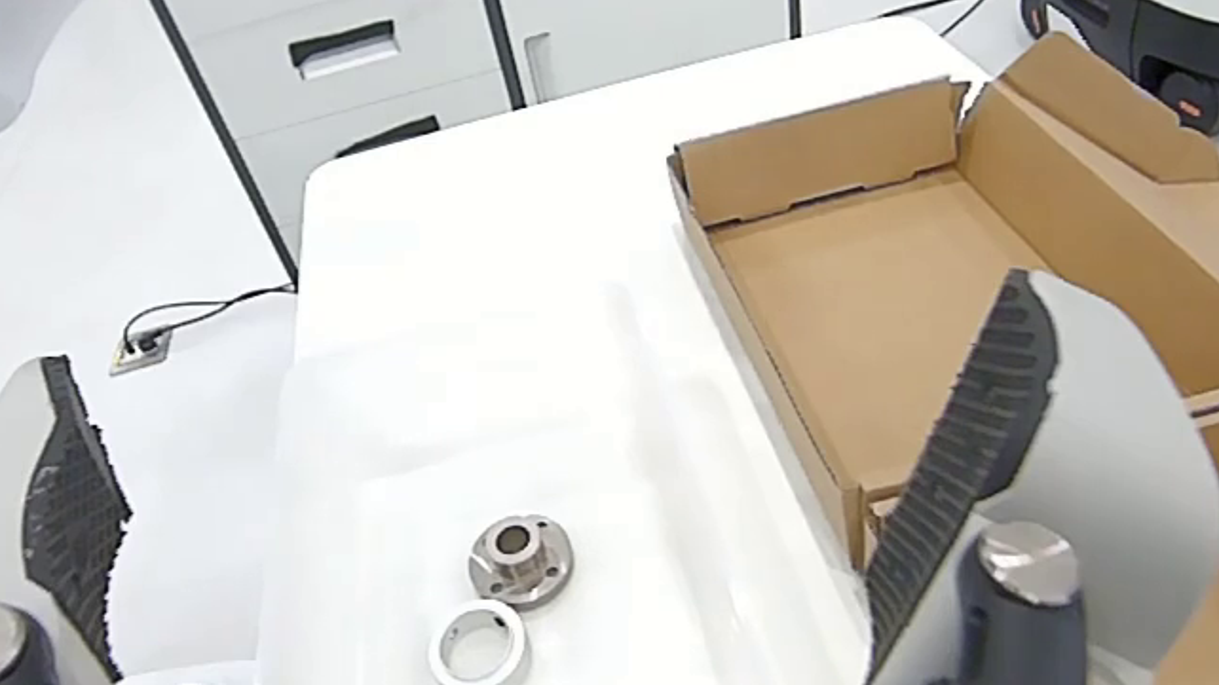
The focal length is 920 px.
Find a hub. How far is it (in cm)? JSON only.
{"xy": [517, 551], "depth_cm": 48.4}
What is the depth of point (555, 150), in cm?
80.5
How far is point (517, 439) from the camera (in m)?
0.560
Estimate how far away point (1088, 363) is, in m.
0.085
